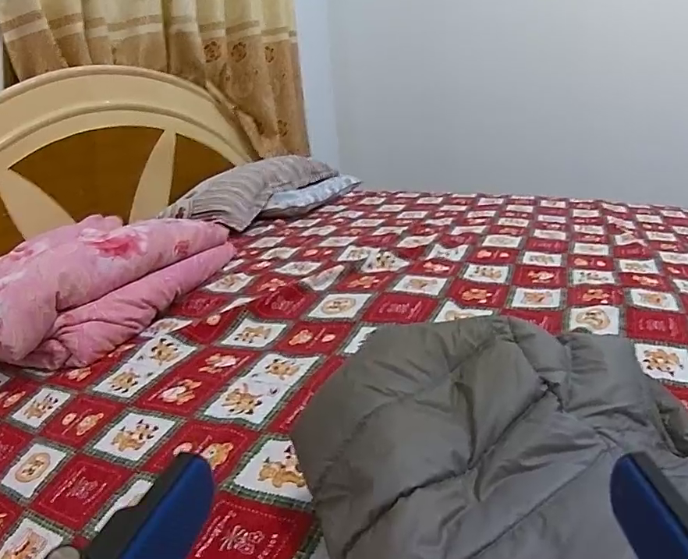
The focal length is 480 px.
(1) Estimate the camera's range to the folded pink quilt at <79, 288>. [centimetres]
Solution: Looks like 63.2 centimetres.
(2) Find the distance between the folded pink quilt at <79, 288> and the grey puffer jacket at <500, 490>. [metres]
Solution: Around 0.627 metres.
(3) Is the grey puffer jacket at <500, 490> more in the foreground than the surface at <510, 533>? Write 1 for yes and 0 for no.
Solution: 0
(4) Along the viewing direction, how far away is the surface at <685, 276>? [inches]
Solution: Depth: 27.1 inches.
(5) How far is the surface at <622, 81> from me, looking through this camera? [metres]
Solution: I'd say 1.822 metres.
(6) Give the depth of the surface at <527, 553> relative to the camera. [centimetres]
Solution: Maybe 19.3 centimetres.
